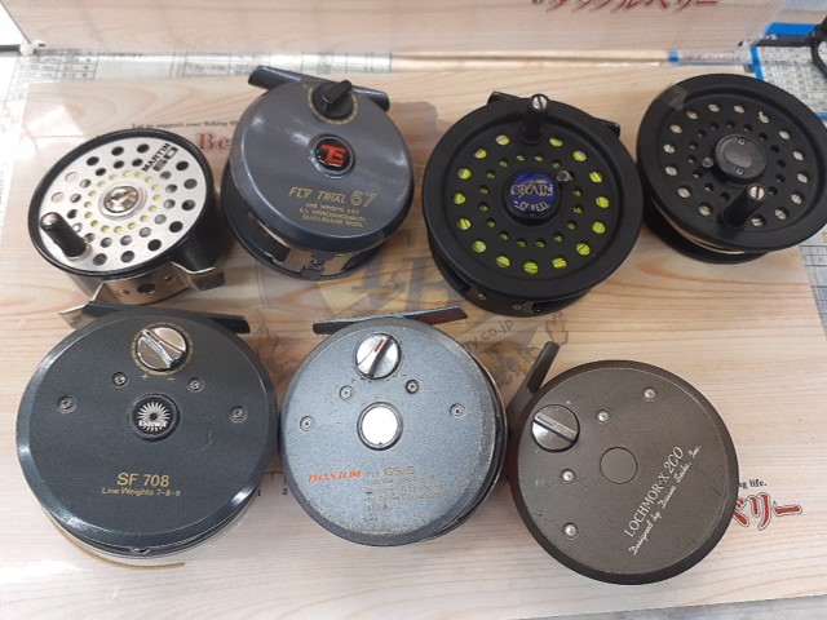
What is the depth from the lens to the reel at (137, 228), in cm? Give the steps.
Edge pixels: (27, 219), (219, 219)
True span across the view ≈ 7.8 cm
Span in the image = 219 - 27 = 192 px
Focal length ≈ 650 px
Distance = focal length * true span / span in the image = 650 * 7.8 / 192 = 26.4 cm
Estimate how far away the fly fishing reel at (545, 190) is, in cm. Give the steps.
Edge pixels: (535, 94), (534, 316)
True span across the view ≈ 9.2 cm
Span in the image = sqrt((535 - 534)^2 + (316 - 94)^2) = 222 px
Distance = focal length * true span / span in the image = 650 * 9.2 / 222 = 26.9 cm
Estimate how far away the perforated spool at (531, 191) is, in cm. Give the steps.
Edge pixels: (536, 94), (534, 316)
True span across the view ≈ 9.2 cm
Span in the image = sqrt((536 - 534)^2 + (316 - 94)^2) = 222 px
Distance = focal length * true span / span in the image = 650 * 9.2 / 222 = 26.9 cm
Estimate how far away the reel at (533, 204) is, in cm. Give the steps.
Edge pixels: (536, 94), (534, 316)
True span across the view ≈ 9.2 cm
Span in the image = sqrt((536 - 534)^2 + (316 - 94)^2) = 222 px
Distance = focal length * true span / span in the image = 650 * 9.2 / 222 = 26.9 cm
